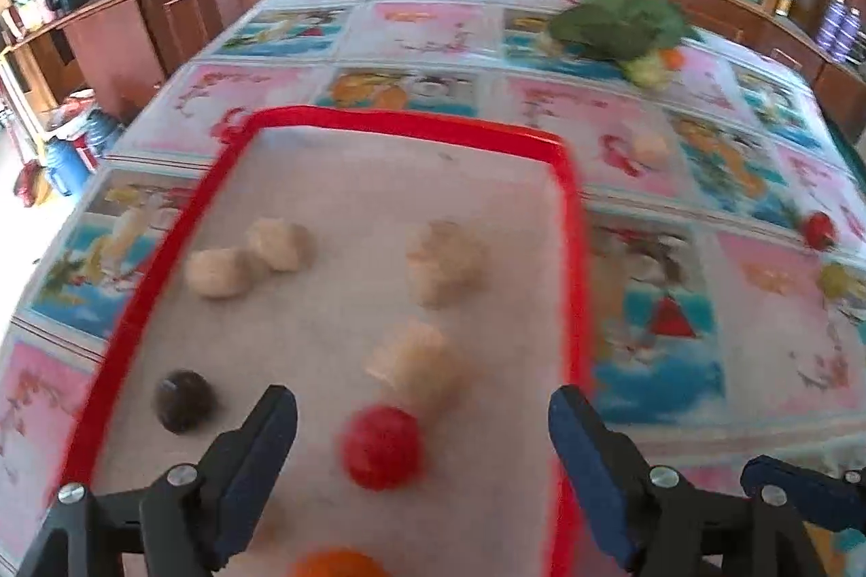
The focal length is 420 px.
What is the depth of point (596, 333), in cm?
18.6
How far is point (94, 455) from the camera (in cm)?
13.4
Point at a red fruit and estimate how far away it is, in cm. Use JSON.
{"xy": [379, 442], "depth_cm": 13.4}
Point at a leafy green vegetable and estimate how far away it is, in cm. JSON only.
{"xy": [614, 25], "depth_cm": 29.1}
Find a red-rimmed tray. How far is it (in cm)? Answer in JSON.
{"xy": [542, 148], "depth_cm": 22.2}
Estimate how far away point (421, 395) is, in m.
0.146
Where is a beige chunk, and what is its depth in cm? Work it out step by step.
Position in the image: (447, 258)
Edges: (446, 221), (446, 305)
Size in pixels = 305 - 221 = 84 px
Real size ≈ 3.8 cm
Depth = focal length · real size / size in pixels = 420 · 3.8 / 84 = 19.0 cm
